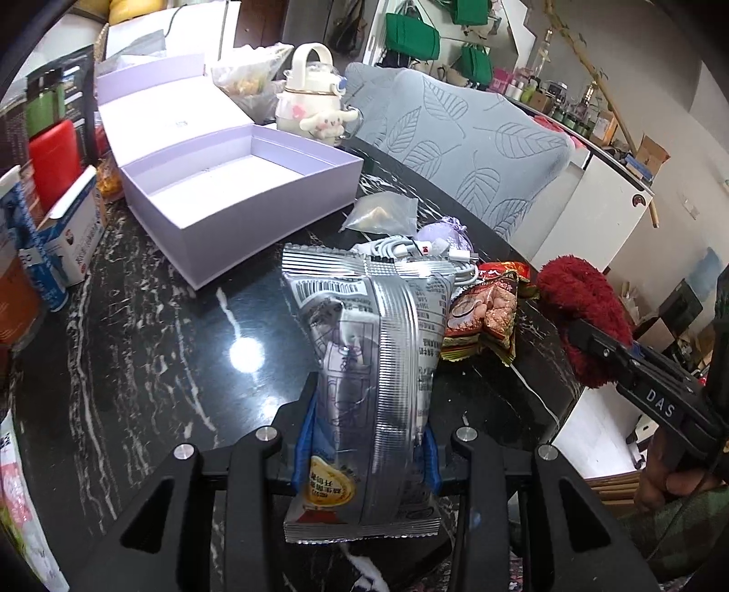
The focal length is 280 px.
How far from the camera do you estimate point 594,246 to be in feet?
3.593

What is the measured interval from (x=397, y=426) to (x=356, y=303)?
0.124ft

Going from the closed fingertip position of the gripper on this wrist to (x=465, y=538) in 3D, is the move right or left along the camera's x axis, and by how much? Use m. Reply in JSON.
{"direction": "right", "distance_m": 0.022}

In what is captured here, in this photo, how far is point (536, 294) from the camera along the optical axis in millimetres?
199

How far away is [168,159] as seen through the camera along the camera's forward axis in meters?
0.265

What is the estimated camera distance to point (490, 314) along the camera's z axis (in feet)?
0.584

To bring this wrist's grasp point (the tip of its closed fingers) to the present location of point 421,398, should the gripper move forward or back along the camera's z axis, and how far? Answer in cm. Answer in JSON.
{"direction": "back", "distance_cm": 5.1}

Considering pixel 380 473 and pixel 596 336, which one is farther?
pixel 596 336

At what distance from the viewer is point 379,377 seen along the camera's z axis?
7.6cm

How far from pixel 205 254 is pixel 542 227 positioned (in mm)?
1668

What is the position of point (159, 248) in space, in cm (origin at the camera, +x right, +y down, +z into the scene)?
(-20.0, -5.8, 21.7)

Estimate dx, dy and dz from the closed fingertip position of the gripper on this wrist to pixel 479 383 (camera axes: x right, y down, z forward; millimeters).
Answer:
(88, 22, 63)

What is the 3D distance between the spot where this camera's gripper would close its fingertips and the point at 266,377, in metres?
0.071

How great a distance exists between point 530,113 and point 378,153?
53.22 inches

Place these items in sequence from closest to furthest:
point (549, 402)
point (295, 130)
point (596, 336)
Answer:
point (596, 336)
point (549, 402)
point (295, 130)

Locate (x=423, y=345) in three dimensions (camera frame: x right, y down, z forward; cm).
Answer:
(1.8, 1.1, 8.3)

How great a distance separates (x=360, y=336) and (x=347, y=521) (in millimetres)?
65

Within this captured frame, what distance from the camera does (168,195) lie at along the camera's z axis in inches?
10.75

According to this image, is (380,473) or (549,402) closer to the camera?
(380,473)

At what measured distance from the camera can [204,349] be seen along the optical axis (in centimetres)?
16.7

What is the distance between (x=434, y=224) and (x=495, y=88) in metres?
1.754

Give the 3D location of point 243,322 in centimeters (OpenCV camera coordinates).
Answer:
(-8.6, 1.0, 18.9)

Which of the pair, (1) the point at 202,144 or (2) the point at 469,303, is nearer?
(2) the point at 469,303

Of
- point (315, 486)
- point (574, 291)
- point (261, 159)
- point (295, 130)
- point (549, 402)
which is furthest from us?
point (261, 159)

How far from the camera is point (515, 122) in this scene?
39.9cm

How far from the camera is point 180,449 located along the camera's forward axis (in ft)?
0.204

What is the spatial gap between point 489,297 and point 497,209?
0.349 m
